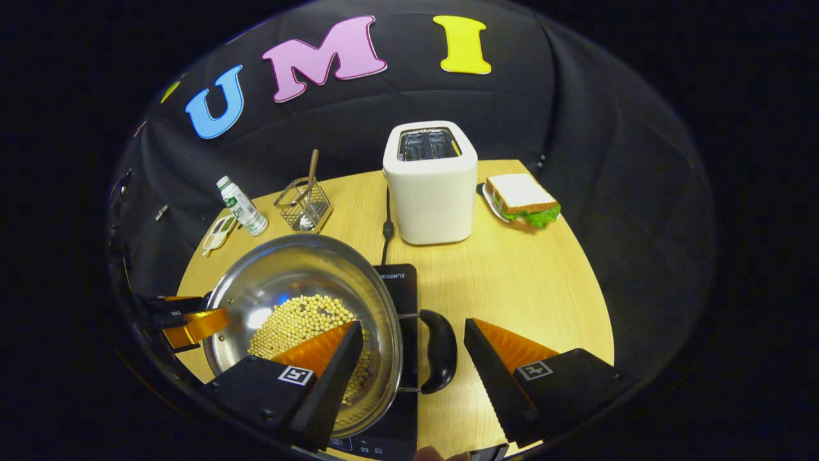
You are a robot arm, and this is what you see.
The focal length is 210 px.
Using a camera-centered coordinate system with x right, y down, z forward, where is the white toaster, in m? -> (0.026, -0.114, 0.250)
